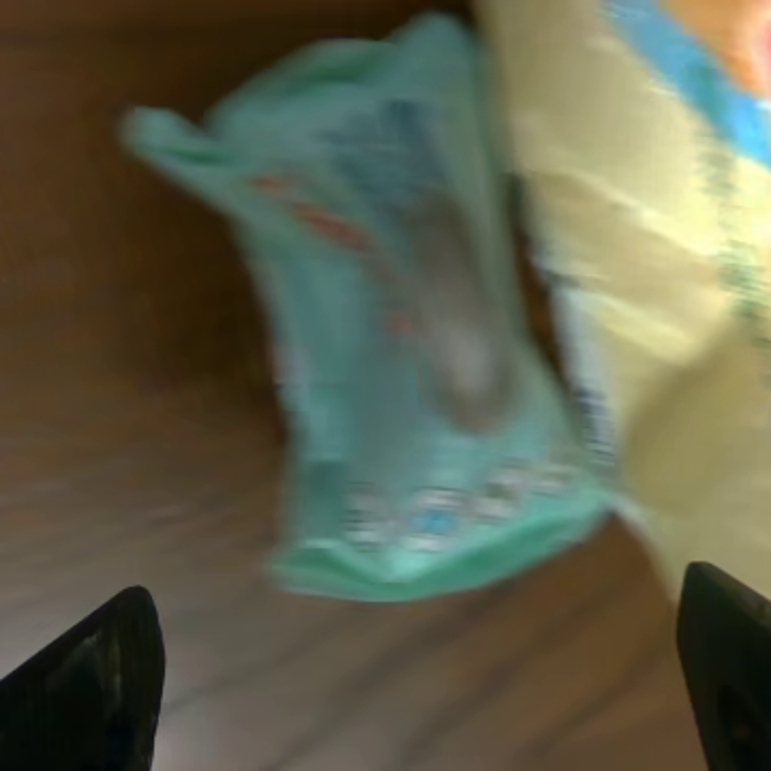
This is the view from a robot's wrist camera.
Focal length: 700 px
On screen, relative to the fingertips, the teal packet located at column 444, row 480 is higher.
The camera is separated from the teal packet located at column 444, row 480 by 14.1 centimeters.
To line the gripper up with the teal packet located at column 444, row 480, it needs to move 0.8 centimeters to the right.
